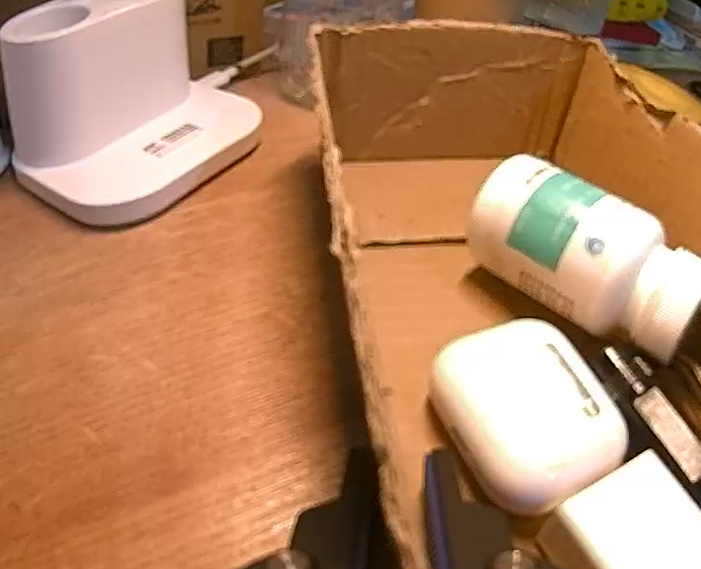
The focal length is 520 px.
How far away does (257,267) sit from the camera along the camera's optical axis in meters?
0.179

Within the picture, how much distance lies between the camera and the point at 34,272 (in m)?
0.168

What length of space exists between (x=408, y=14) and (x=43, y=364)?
9.45 inches

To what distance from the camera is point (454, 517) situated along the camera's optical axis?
0.088 meters

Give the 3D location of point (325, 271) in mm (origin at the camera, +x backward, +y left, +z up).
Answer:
(-181, 9, 5)

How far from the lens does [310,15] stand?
231mm

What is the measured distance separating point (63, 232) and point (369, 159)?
13.2 centimetres

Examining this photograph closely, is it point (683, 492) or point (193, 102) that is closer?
point (683, 492)

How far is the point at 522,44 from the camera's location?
19.3cm

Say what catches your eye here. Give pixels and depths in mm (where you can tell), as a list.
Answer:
- white earbud case [525,412]: 120 mm
- cord [676,442]
- white charger block [647,538]: 94 mm
- white pill bottle [582,251]: 137 mm

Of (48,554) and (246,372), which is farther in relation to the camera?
(246,372)

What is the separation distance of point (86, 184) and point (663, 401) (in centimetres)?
21.6

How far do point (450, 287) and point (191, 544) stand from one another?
116 mm

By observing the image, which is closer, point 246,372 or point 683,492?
point 683,492

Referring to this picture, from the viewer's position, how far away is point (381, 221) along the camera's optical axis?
7.79 inches

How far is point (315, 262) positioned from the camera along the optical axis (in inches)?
7.24

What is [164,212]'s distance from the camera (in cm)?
19.6

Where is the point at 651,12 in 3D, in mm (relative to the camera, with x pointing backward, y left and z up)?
(-405, -290, 283)
